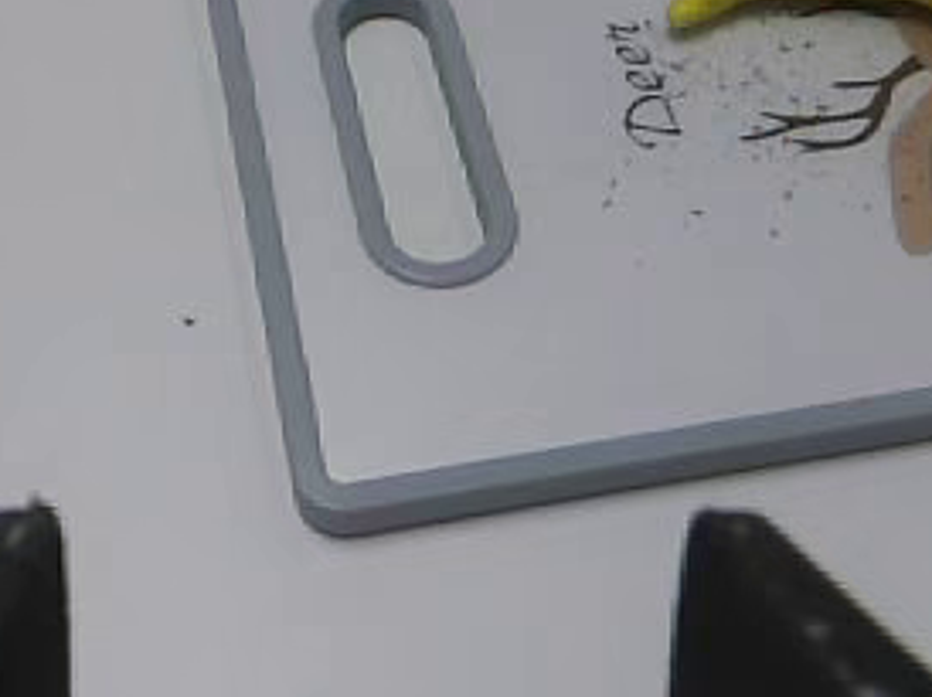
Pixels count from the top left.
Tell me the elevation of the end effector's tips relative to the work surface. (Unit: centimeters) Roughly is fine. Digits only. 21
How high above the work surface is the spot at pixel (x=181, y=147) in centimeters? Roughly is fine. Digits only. 0
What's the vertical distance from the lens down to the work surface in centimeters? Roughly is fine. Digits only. 33
